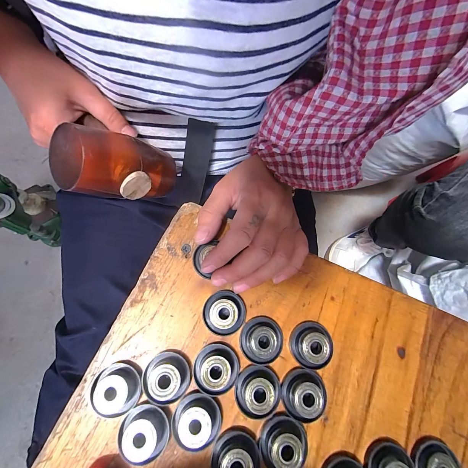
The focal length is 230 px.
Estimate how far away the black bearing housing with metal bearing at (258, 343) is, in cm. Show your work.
Edges: (261, 316), (261, 364)
Physical span ≈ 3.6 cm
Span in the image = 364 − 316 = 48 px
Distance = focal length × physical span / span in the image = 230 × 3.6 / 48 = 17.2 cm
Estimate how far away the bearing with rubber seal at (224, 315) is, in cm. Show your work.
Edges: (224, 290), (224, 335)
Physical span ≈ 3.5 cm
Span in the image = 335 − 290 = 45 px
Distance = focal length × physical span / span in the image = 230 × 3.5 / 45 = 17.9 cm
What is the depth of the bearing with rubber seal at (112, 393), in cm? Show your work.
Edges: (115, 362), (115, 417)
Physical span ≈ 3.7 cm
Span in the image = 417 − 362 = 55 px
Distance = focal length × physical span / span in the image = 230 × 3.7 / 55 = 15.5 cm
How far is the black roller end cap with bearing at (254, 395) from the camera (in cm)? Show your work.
Edges: (256, 364), (256, 419)
Physical span ≈ 3.8 cm
Span in the image = 419 − 364 = 55 px
Distance = focal length × physical span / span in the image = 230 × 3.8 / 55 = 15.9 cm
